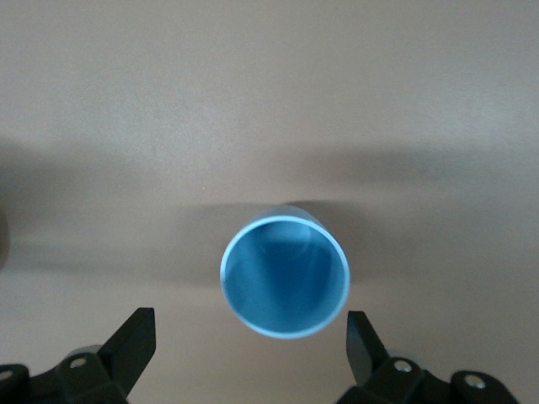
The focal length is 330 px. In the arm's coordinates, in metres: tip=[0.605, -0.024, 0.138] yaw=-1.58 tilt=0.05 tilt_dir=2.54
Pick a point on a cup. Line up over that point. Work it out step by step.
Cup: at (285, 271)
Where the gripper would land: (264, 256)
Gap right in the picture ≈ 0.017 m
Gap up in the picture ≈ -0.011 m
Picture right, in the arm's axes = (cos(yaw), sin(yaw)) = (cos(-1.58), sin(-1.58)) = (-0.009, -1.000)
Picture up, in the arm's axes = (-sin(yaw), cos(yaw)) = (1.000, -0.009)
Move = gap right × picture right + gap up × picture up = 0.017 × (-0.009, -1.000) + (-0.011) × (1.000, -0.009) = (-0.011, -0.017) m
New position = tip + move = (0.605, -0.024) + (-0.011, -0.017) = (0.594, -0.041) m
Length of the move = √((-0.011)² + (-0.017)²) = 0.02025 m
Already lined up (within 0.02 m)? 0.02025 ≥ 0.02, so no
